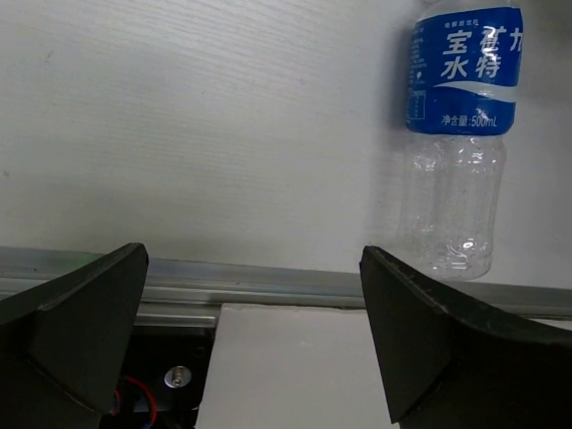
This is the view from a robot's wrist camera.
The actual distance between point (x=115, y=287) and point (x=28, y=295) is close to three centimetres.
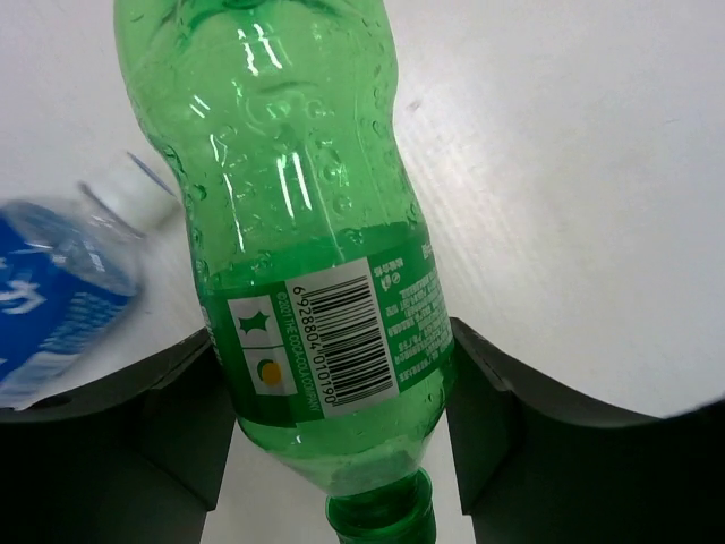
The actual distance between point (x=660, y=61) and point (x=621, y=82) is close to two centimetres.
